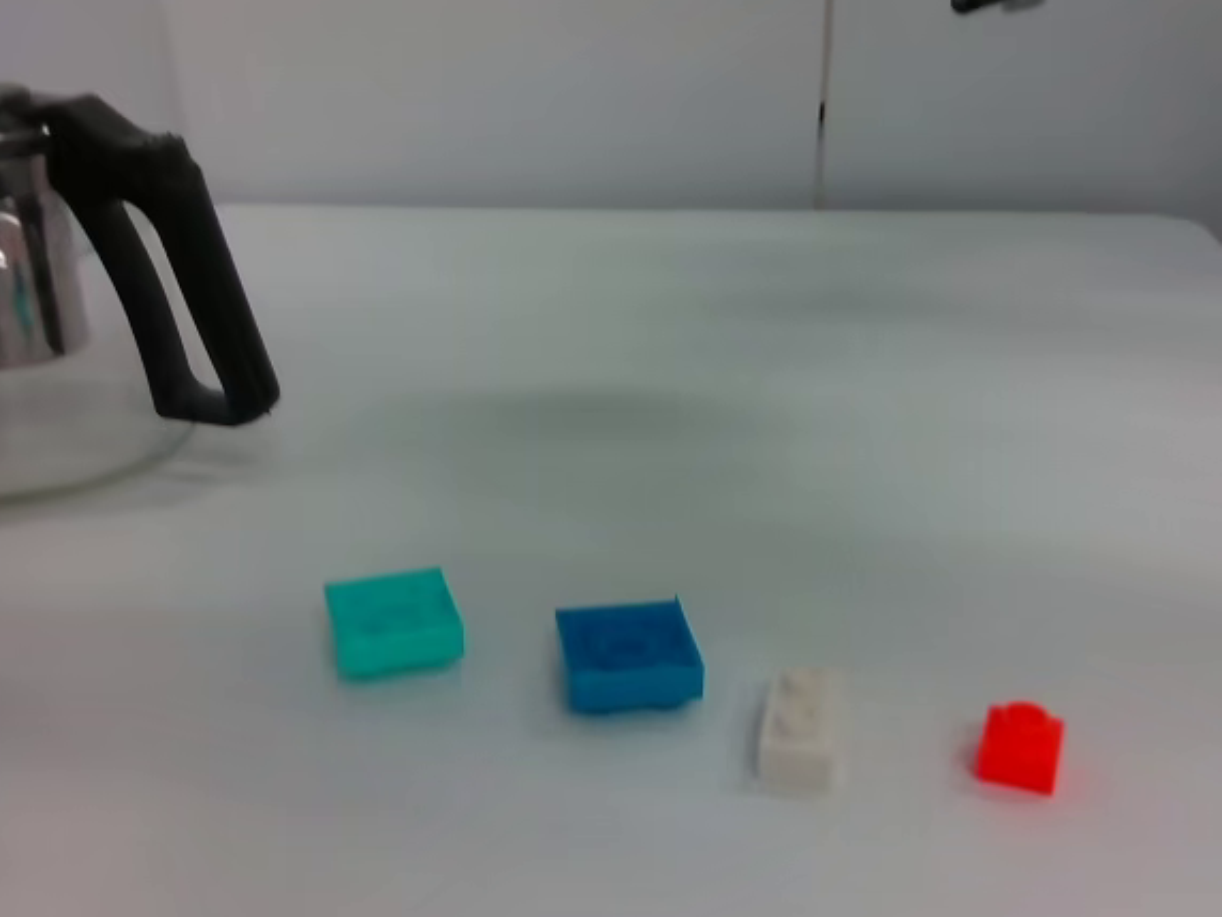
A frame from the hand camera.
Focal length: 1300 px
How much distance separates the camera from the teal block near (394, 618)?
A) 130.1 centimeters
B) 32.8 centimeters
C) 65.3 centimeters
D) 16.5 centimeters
B) 32.8 centimeters
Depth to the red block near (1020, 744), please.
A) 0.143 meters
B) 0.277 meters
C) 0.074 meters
B) 0.277 meters
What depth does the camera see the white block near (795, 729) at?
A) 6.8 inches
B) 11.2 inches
B) 11.2 inches
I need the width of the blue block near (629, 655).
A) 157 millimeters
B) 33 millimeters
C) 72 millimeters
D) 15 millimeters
B) 33 millimeters
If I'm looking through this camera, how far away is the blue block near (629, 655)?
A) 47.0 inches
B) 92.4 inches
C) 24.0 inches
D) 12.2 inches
D) 12.2 inches
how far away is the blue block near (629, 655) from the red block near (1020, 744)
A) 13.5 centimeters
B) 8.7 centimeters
B) 8.7 centimeters
